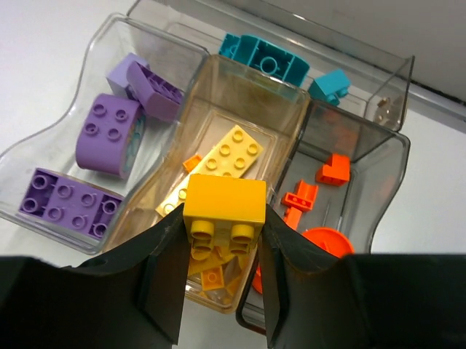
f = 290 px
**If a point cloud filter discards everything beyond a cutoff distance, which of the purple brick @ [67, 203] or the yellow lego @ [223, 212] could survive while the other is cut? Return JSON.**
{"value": "the yellow lego"}

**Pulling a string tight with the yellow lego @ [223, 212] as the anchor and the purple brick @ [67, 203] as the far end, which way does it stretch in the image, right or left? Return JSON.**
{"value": "left"}

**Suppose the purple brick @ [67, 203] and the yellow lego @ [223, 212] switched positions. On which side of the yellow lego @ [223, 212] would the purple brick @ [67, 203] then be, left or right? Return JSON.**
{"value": "right"}

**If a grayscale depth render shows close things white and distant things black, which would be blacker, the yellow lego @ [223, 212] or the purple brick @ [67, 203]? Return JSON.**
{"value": "the purple brick"}

